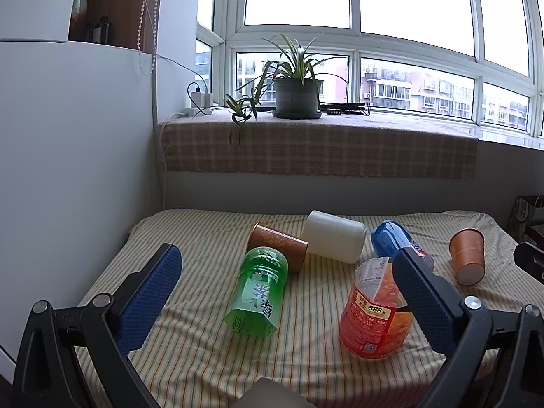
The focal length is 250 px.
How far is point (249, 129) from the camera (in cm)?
60.3
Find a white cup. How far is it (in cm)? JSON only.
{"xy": [335, 237], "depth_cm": 37.4}
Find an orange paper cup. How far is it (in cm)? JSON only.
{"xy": [468, 242], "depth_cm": 32.4}
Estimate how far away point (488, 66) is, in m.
1.151
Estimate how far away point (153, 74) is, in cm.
56.0
